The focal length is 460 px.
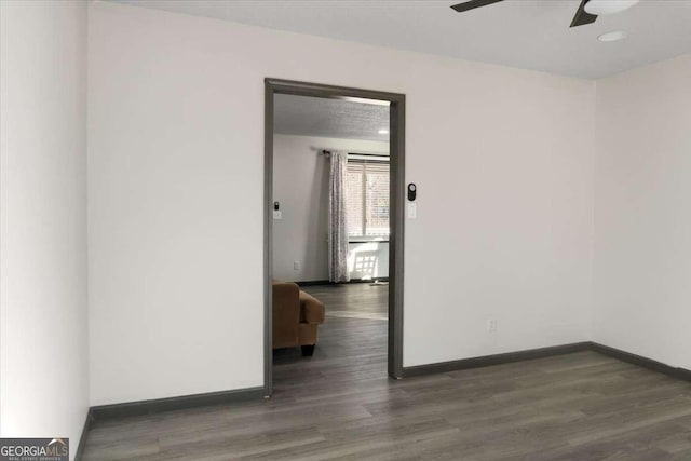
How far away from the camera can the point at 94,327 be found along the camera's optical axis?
2.67 metres

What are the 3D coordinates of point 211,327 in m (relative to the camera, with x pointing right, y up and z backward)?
(-0.87, -0.63, -2.94)

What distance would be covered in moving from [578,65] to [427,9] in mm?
1771

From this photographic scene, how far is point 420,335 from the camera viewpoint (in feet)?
11.6

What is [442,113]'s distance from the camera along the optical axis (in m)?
3.55

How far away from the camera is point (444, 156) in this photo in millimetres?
3568

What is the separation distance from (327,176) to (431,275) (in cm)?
474

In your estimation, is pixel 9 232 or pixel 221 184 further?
pixel 221 184

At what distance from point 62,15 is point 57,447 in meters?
1.77

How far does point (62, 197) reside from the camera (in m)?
1.92

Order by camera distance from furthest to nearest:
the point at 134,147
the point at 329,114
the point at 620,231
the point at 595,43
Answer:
the point at 329,114
the point at 620,231
the point at 595,43
the point at 134,147

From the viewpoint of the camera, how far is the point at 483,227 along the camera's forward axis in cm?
375

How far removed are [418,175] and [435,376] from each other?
1554 millimetres

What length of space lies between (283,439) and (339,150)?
6103 mm

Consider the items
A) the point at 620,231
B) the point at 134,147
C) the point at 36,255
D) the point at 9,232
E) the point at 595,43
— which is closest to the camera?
the point at 9,232

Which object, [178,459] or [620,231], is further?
[620,231]

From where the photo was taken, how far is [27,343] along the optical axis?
55.1 inches

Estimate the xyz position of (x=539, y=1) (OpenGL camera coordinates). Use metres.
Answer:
(1.11, 1.31, -2.61)

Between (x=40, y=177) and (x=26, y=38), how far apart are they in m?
0.44

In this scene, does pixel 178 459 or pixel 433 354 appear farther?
pixel 433 354

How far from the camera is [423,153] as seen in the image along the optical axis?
3.49 metres

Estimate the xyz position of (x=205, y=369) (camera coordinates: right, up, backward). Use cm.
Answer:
(-90, -90, -294)

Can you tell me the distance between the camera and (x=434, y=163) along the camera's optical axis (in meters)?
3.53
